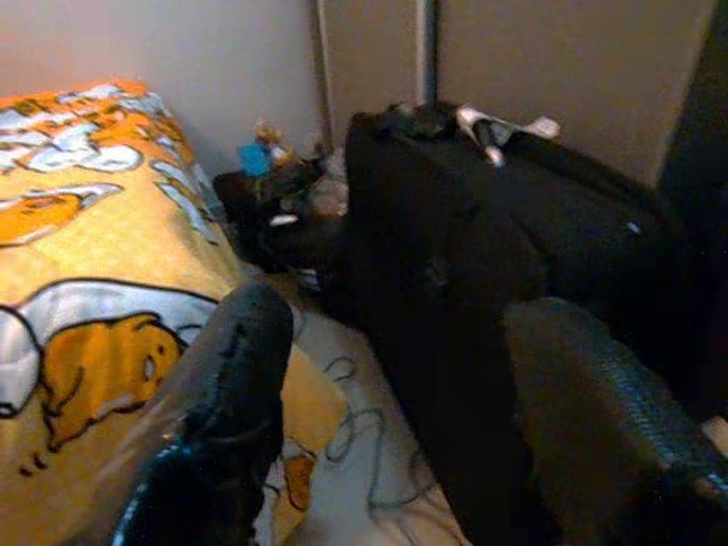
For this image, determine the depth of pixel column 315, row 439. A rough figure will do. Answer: 70 cm
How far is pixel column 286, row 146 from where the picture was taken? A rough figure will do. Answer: 162 cm
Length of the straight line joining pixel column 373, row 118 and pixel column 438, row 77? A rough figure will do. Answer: 34 cm
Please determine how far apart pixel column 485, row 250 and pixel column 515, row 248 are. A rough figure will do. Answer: 5 cm
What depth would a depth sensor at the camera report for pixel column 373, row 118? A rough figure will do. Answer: 84 cm
